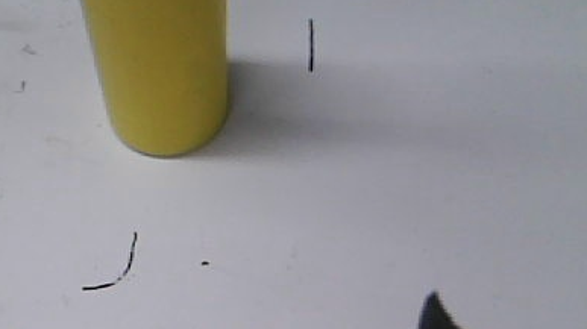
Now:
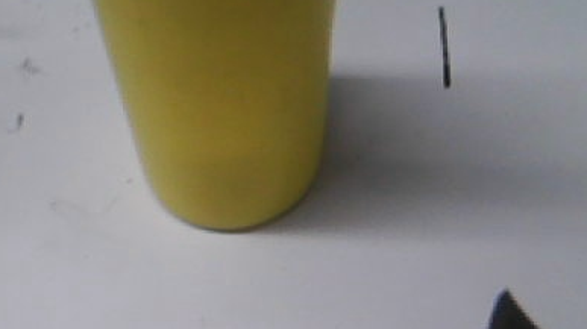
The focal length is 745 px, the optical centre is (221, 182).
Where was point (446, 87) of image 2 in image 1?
[310, 71]
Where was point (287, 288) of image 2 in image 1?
[200, 191]
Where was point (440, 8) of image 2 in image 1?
[310, 19]
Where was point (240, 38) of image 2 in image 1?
[170, 27]
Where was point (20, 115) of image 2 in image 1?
[23, 82]
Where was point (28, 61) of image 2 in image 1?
[27, 46]
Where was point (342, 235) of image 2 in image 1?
[236, 160]
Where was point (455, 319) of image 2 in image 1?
[302, 207]
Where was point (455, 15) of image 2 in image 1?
[320, 25]
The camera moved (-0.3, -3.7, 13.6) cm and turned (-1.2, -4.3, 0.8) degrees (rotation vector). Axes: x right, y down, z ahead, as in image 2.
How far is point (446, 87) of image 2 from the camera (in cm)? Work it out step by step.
Match in image 1: (310, 71)
Lens distortion: small
Corrected for the turn = (310, 71) rotated by (1.2, 4.3, -0.8) degrees = (366, 52)
Parallax in x = 366 − 446 = -80 px
Pixels from centre = 366 − 221 = 145 px
Depth = (focal length × move right − pixels from centre × move ahead) ÷ parallax = (745 × (-0.3) − 145 × 13.6) ÷ (-80) = (-223.5 − 1972) ÷ (-80) = -2195.5 ÷ (-80) = 27.4 cm
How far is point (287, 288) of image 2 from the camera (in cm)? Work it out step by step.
Match in image 1: (200, 191)
Lens distortion: small
Corrected for the turn = (200, 191) rotated by (1.2, 4.3, -0.8) degrees = (256, 175)
Parallax in y = 175 − 288 = -113 px
Pixels from centre = 175 − 182 = -7 px
Depth = (focal length × move down − pixels from centre × move ahead) ÷ parallax = (745 × (-3.7) − (-7) × 13.6) ÷ (-113) = (-2756.5 − (-95.2)) ÷ (-113) = -2661.3 ÷ (-113) = 23.6 cm
